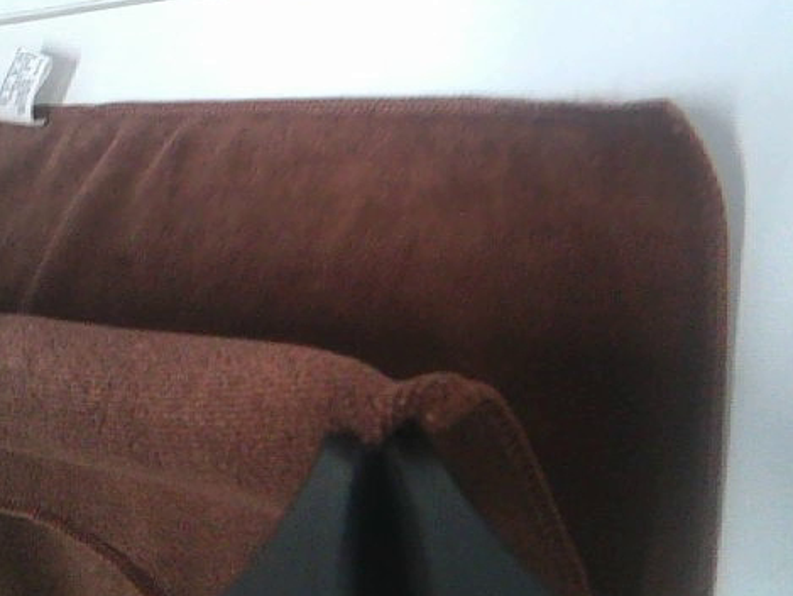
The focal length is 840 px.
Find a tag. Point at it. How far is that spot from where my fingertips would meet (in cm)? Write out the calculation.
Where the fingertips would meet: pixel (366, 494), depth ≈ 12.0 cm
Tag: pixel (22, 85), depth ≈ 32.7 cm
Forward = object depth - fingertip depth = 32.7 - 12.0 = 20.7 cm
Right of the fingertips ≈ -13.2 cm
Down from the fingertips ≈ -10.3 cm
Distance = √(forward² + right² + down²) = √(20.7² + (-13.2)² + (-10.3)²) = 26.6 cm
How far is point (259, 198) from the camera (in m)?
0.263
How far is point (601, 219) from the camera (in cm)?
20.8
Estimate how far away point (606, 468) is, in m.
0.199
